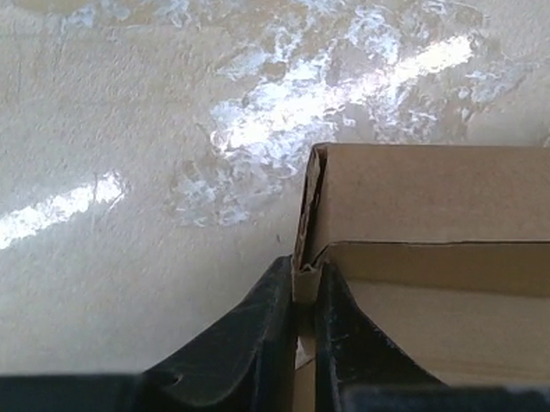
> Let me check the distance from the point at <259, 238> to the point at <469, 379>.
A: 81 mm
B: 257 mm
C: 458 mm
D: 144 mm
A
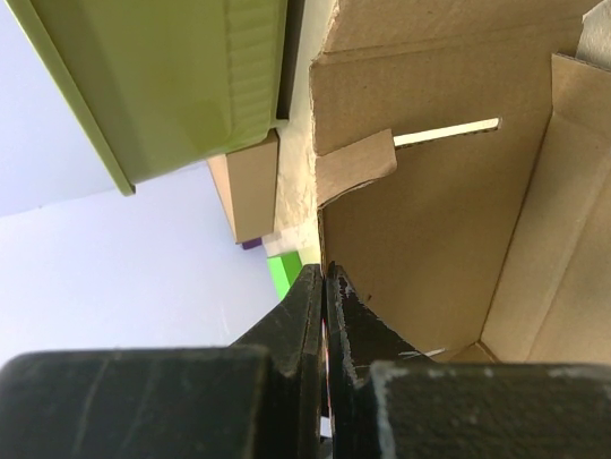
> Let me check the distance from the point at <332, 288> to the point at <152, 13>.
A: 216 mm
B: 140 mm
A
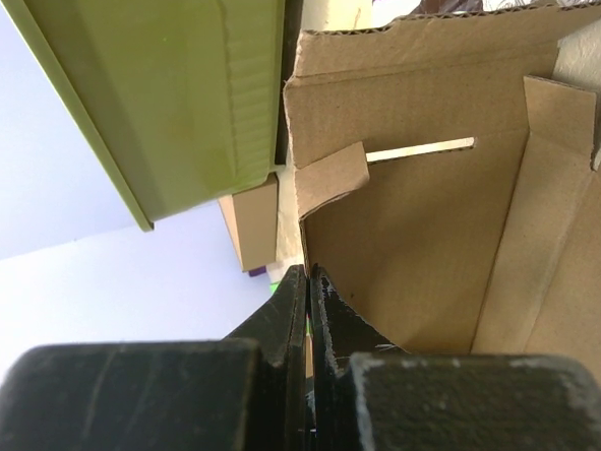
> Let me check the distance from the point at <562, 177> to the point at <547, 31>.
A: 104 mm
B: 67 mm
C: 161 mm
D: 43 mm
D
